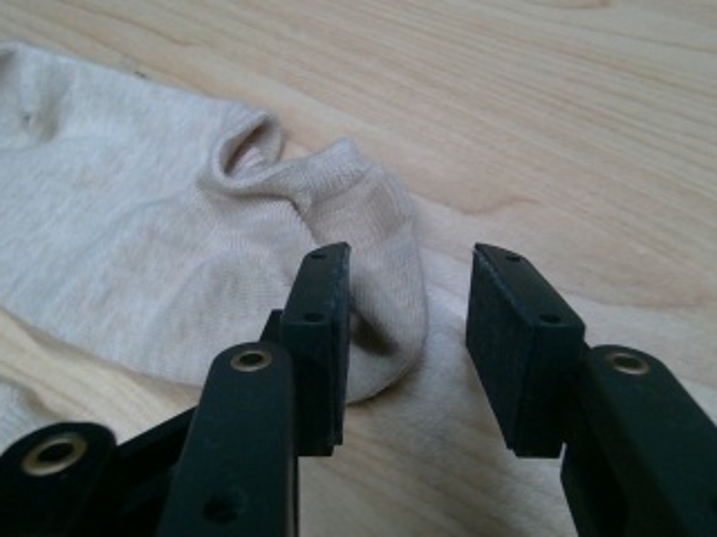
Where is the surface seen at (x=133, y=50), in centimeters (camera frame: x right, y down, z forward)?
(-8.3, -8.0, 18.0)

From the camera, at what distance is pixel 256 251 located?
11.2cm

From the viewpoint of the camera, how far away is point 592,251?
4.73 inches

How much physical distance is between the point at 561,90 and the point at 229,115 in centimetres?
10.2

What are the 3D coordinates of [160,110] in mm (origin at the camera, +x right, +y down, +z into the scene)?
(-60, -48, 150)

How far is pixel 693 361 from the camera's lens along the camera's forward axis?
0.341 ft

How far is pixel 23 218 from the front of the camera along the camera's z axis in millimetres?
130

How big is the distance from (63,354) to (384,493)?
0.080m

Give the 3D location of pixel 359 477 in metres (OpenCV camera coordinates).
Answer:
(0.000, 0.043, 0.100)

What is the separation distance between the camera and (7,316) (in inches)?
4.79

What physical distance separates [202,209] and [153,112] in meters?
0.049

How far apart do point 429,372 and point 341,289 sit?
33 millimetres

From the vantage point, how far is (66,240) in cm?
12.4

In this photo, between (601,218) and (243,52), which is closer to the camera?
(601,218)

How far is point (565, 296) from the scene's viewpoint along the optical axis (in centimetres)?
11.5

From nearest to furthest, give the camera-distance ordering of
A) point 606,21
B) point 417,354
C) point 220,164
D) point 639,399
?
point 639,399 → point 417,354 → point 220,164 → point 606,21

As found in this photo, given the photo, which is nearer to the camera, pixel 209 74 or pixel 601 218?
pixel 601 218

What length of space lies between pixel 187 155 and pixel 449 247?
77mm

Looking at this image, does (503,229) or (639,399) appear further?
(503,229)

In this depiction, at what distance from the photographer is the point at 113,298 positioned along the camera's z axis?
4.30 inches

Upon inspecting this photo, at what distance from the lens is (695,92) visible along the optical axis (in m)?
0.144

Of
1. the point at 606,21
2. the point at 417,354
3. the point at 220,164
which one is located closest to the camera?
the point at 417,354

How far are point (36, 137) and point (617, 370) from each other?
167 mm
